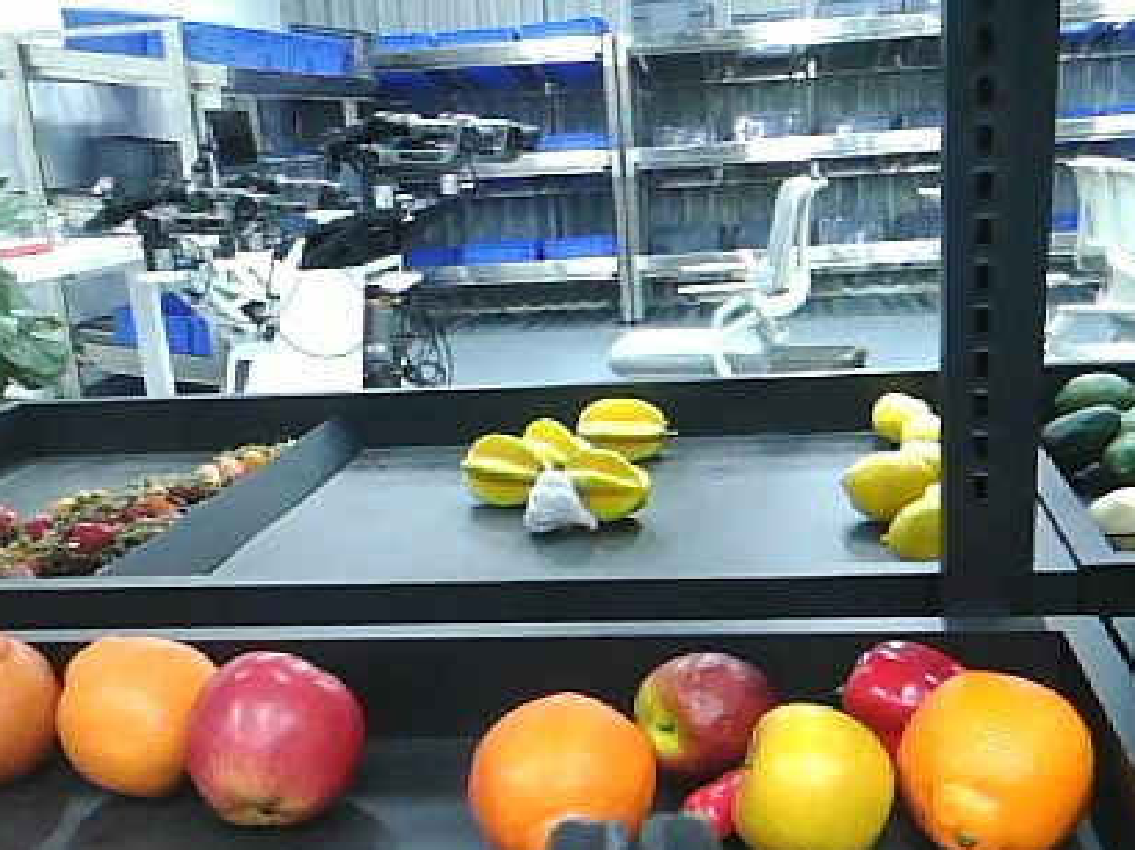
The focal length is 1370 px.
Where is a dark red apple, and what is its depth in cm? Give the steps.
Pixel: (275, 751)
Edges: (189, 737), (364, 737)
Size in pixels = 364 − 189 = 175 px
Physical size ≈ 9.2 cm
Distance = focal length × physical size ÷ size in pixels = 1370 × 9.2 ÷ 175 = 72.0 cm
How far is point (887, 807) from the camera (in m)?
0.670
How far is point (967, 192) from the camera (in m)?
0.750
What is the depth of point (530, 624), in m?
0.859
